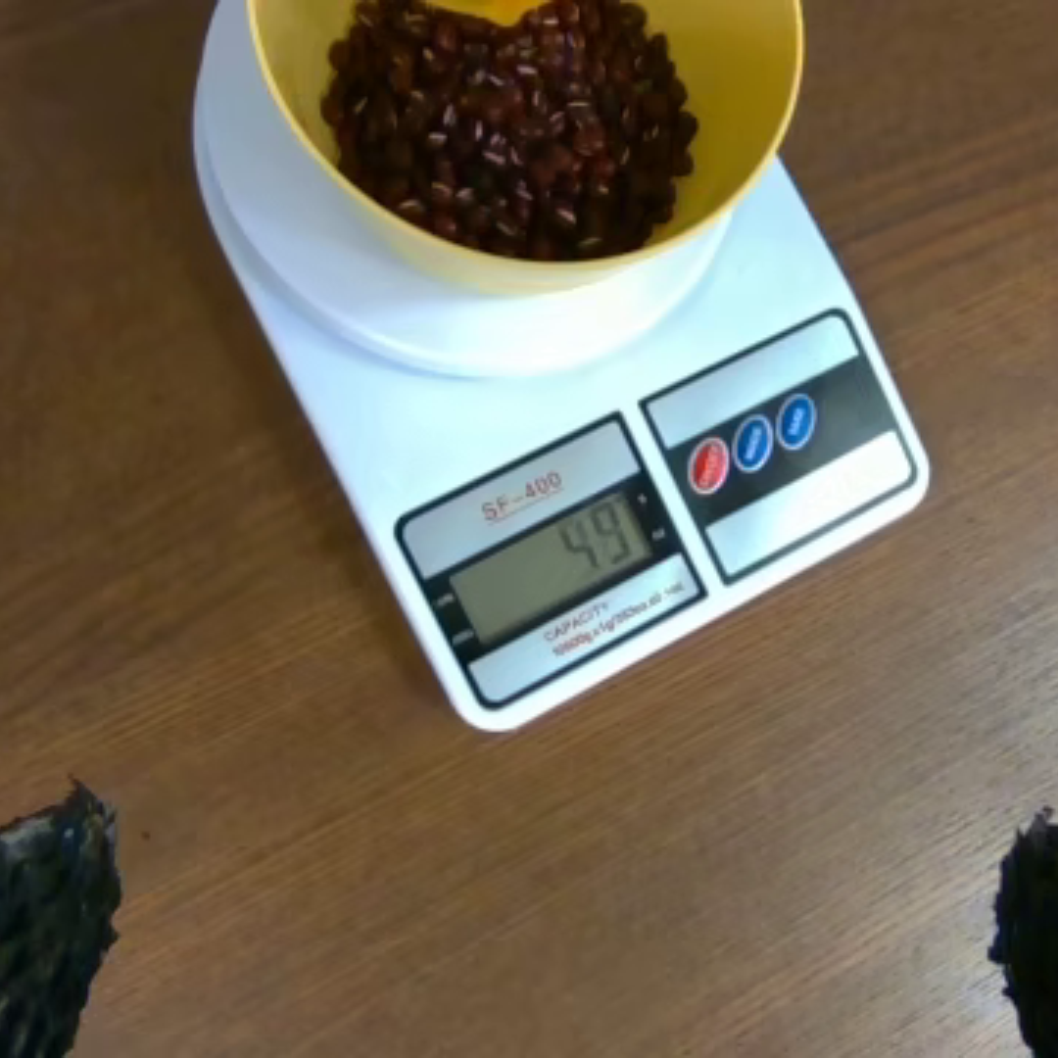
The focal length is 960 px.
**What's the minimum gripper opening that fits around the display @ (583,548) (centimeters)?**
Around 1.9 centimeters across.

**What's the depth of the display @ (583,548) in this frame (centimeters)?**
About 25.4 centimeters.

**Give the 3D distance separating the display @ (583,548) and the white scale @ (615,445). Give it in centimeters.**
I'd say 2.9 centimeters.

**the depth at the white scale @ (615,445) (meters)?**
About 0.257 meters from the camera.

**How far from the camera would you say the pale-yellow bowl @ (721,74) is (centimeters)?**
I'd say 23.7 centimeters.

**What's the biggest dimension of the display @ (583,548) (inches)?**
2.0 inches, roughly.

